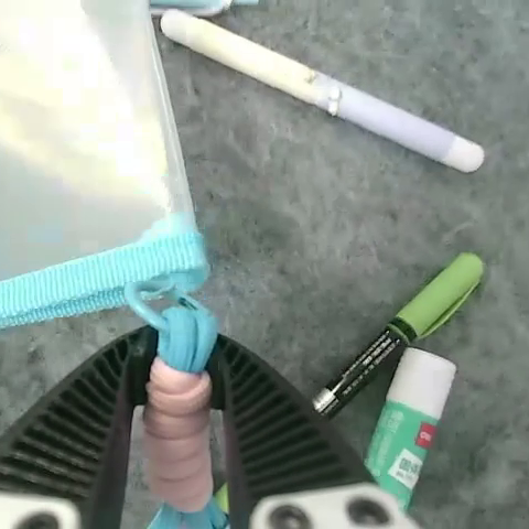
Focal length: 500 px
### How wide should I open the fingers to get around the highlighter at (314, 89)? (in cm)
1.3 cm

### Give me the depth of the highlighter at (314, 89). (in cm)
21.4 cm

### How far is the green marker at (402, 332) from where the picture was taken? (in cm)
19.9 cm

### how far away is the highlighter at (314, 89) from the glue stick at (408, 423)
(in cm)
14.0 cm

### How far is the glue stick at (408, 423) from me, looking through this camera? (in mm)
184 mm

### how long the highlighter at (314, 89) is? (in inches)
6.0 in

